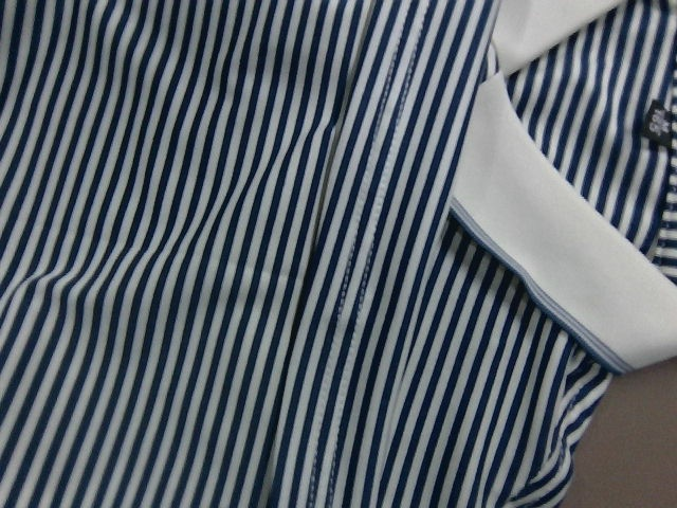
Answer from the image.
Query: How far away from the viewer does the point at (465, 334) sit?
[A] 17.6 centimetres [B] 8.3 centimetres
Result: [A] 17.6 centimetres
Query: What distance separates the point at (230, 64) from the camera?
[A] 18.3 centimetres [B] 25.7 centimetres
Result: [A] 18.3 centimetres
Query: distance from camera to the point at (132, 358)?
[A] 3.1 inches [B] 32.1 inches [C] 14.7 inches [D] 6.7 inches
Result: [D] 6.7 inches
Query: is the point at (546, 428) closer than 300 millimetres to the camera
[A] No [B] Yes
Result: [B] Yes
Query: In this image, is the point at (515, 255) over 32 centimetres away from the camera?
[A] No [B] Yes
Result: [A] No
